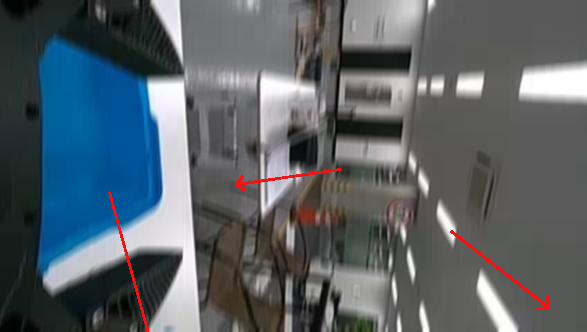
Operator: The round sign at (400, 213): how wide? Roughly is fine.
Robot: Just about 0.5 m.
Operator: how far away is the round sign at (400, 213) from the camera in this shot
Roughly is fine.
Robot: Close to 5.0 m.
